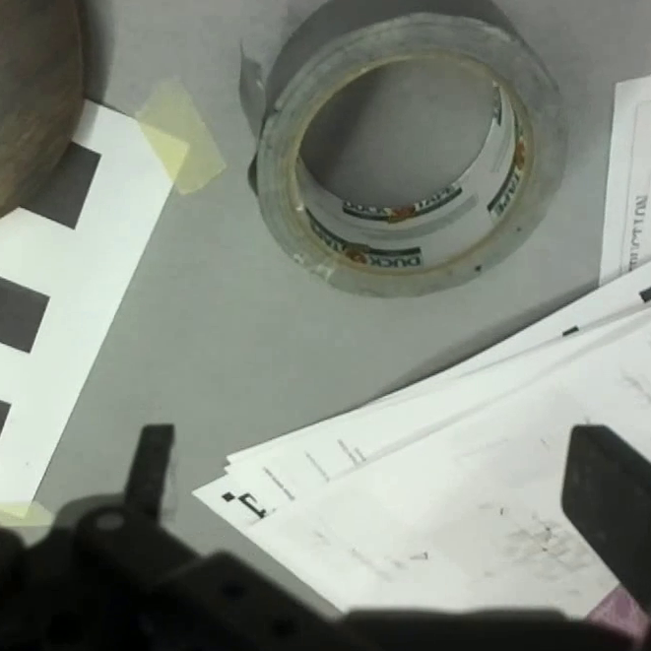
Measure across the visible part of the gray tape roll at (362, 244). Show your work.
Actual span: about 9.9 cm
Edge pixels: (257, 148), (565, 148)
Apparent span = 565 - 257 = 308 px
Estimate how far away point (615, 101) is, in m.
0.27
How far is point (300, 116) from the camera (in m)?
0.23
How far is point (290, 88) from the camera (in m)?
0.23
